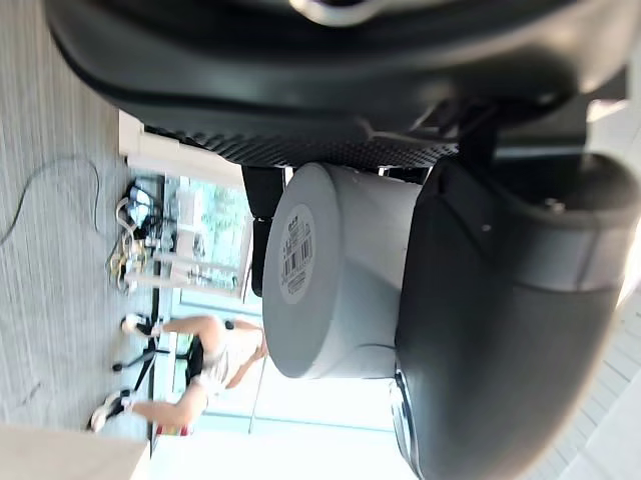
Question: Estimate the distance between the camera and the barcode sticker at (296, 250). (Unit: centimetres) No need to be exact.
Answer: 9 cm.

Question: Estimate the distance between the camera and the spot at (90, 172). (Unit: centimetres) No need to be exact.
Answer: 127 cm.

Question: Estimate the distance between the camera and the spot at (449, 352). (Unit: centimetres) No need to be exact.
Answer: 5 cm.

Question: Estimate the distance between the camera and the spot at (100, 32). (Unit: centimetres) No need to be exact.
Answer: 4 cm.

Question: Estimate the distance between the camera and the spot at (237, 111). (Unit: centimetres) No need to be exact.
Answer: 5 cm.

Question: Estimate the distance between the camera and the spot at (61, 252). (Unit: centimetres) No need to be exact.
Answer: 119 cm.

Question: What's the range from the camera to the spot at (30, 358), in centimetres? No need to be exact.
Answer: 112 cm.

